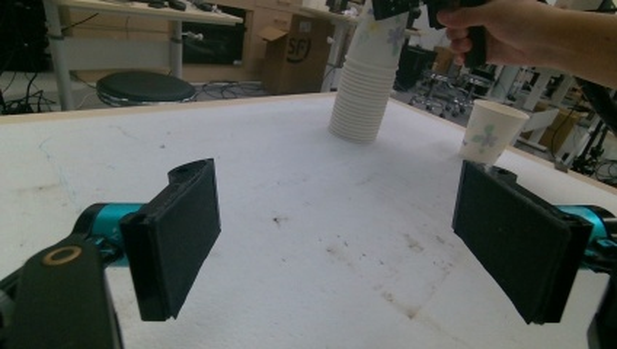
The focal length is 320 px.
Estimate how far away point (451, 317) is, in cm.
20.5
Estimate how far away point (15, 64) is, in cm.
193.1
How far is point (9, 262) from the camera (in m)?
0.18
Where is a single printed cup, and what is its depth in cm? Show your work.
Pixel: (494, 133)
Edges: (468, 126), (510, 140)
Span in the image = sqrt((510 - 468)^2 + (140 - 126)^2) = 44 px
Real span ≈ 5.9 cm
Depth = focal length * real span / span in the image = 320 * 5.9 / 44 = 42.9 cm
